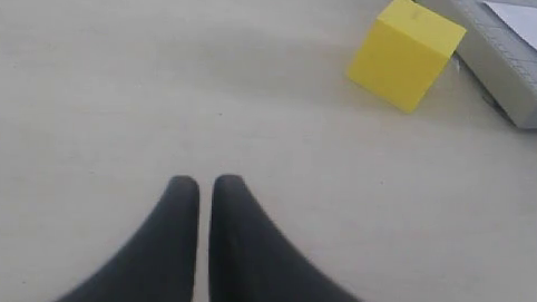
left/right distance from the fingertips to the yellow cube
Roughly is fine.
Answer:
right 0.14 m
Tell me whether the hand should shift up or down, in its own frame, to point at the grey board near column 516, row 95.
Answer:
down
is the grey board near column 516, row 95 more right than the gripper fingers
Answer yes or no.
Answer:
yes
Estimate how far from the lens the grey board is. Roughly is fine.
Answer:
0.46 m
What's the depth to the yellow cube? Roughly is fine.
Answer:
0.42 m
